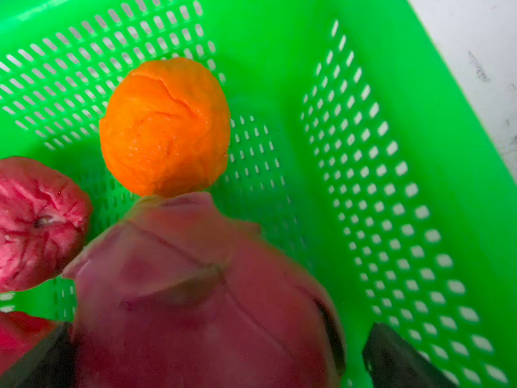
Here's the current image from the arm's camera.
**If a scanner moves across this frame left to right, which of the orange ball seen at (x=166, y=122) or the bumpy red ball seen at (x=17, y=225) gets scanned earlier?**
The bumpy red ball

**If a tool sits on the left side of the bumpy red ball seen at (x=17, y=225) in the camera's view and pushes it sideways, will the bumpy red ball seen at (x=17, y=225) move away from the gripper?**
No

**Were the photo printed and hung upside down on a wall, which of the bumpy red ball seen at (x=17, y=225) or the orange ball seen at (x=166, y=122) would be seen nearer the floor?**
The orange ball

